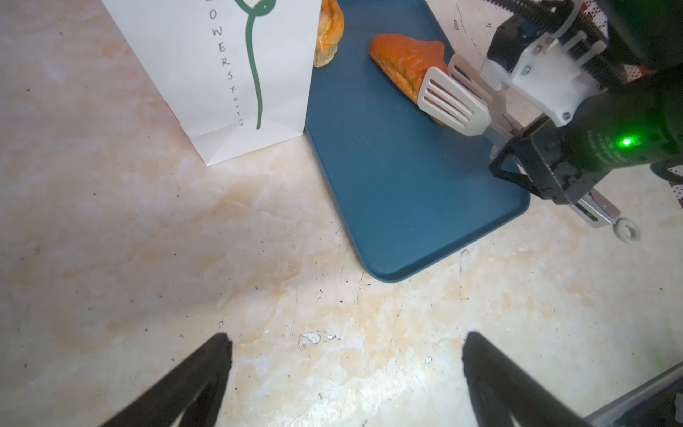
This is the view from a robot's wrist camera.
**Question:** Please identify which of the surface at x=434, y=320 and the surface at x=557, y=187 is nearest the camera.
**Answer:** surface at x=557, y=187

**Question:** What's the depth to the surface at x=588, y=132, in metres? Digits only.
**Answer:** 0.180

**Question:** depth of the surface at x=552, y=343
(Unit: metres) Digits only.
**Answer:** 0.296

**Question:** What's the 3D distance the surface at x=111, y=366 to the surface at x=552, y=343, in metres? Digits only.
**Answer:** 0.454

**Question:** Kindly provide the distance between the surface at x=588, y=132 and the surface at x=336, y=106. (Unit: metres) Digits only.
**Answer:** 0.239

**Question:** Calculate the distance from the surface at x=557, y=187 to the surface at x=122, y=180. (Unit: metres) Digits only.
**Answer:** 0.389

